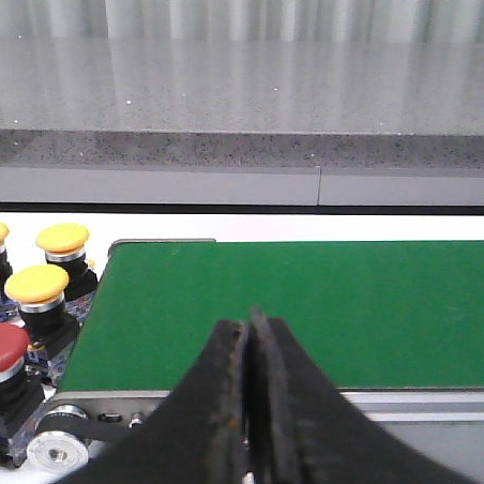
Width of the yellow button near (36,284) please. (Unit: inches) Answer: 1.5 inches
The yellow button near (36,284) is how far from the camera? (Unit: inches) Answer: 13.3 inches
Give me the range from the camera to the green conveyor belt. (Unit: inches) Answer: 12.7 inches
